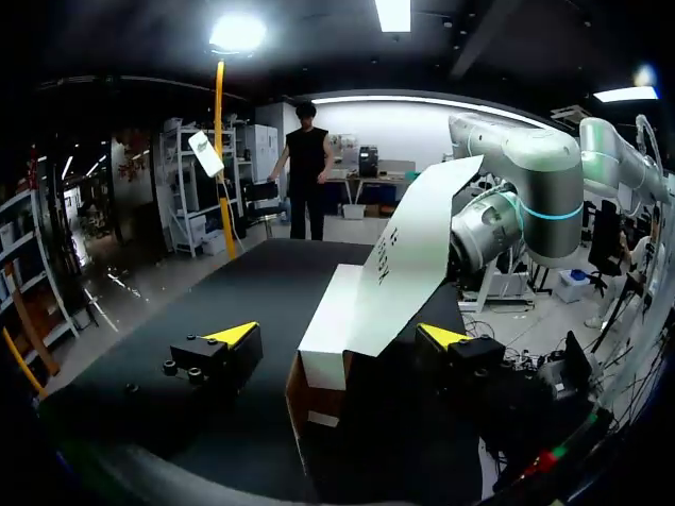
measured distance the box seen at (x=342, y=316) to the surface at (x=405, y=320) (meters) ... 0.11
measured distance the surface at (x=395, y=86) to the surface at (x=231, y=240) (meters) ... 4.46
measured distance the surface at (x=256, y=350) to the surface at (x=224, y=155) (meters) ... 4.09
measured distance the surface at (x=372, y=228) to the surface at (x=344, y=179) (meters) ... 1.34
the box seen at (x=342, y=316) distance to camera (meters) ... 0.21
the surface at (x=344, y=179) vs the surface at (x=256, y=350) closest ... surface at (x=256, y=350)
